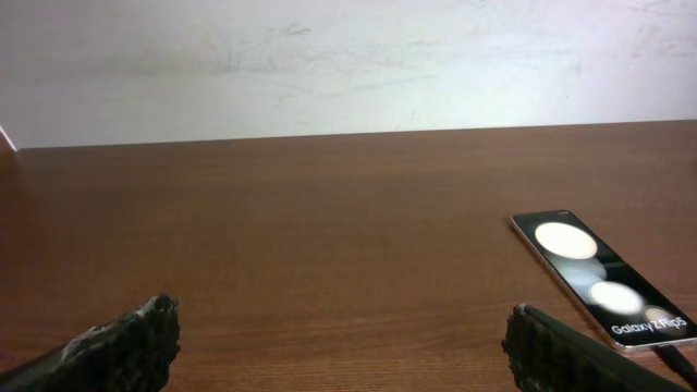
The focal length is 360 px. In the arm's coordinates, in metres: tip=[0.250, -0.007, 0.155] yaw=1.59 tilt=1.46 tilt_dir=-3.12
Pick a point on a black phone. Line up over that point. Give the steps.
Black phone: pixel (639, 319)
Spot straight below the gripper: below the picture
Offset right in the picture ≈ 0.224 m
Offset up in the picture ≈ 0.122 m
Picture right, in the arm's axes = (cos(yaw), sin(yaw)) = (cos(1.59), sin(1.59)) = (-0.019, 1.000)
Picture up, in the arm's axes = (-sin(yaw), cos(yaw)) = (-1.000, -0.019)
Move = offset right · picture right + offset up · picture up = 0.224 · (-0.019, 1.000) + 0.122 · (-1.000, -0.019) = (-0.126, 0.222) m
Goal = tip + move = (0.250, -0.007) + (-0.126, 0.222) = (0.124, 0.215) m
Distance to move = √((-0.126)² + 0.222²) = 0.255 m
Lined up already (within 0.02 m)? 0.255 ≥ 0.02, so no
